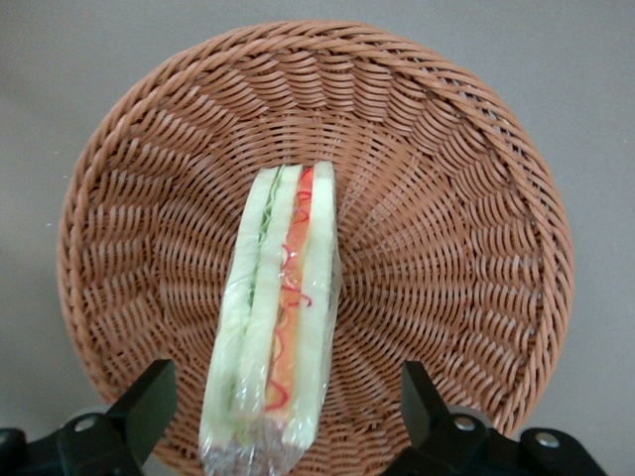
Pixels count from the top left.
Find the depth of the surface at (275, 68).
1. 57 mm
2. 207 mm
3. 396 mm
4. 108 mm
2. 207 mm

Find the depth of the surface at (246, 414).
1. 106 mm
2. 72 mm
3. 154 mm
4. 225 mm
3. 154 mm

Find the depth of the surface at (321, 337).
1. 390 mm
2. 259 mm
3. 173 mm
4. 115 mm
3. 173 mm

